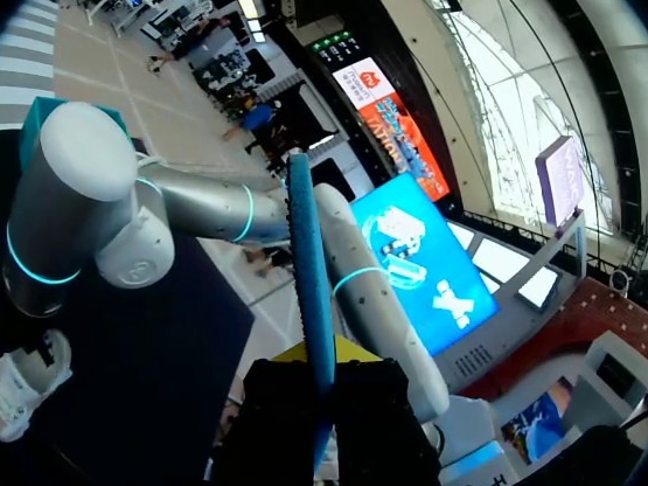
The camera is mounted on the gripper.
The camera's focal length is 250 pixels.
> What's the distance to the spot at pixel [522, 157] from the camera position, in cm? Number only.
412.6
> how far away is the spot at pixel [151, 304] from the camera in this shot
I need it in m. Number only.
0.540
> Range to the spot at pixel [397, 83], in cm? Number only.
627.2
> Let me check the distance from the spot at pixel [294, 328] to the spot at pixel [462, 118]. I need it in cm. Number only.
673.9
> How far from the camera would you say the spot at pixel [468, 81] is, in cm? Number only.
474.6
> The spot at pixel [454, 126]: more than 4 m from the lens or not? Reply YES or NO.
YES
